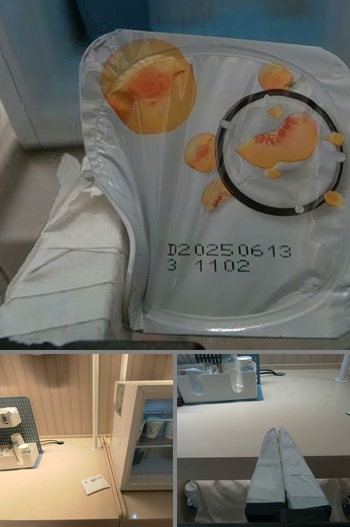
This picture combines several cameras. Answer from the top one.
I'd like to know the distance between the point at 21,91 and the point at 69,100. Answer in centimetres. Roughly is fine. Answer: 5 cm
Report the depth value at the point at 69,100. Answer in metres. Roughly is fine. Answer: 0.47 m
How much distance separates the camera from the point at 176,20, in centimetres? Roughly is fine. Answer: 58 cm
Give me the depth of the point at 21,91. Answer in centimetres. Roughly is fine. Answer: 44 cm
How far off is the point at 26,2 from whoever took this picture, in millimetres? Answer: 436 mm
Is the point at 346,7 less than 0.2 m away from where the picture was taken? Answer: no
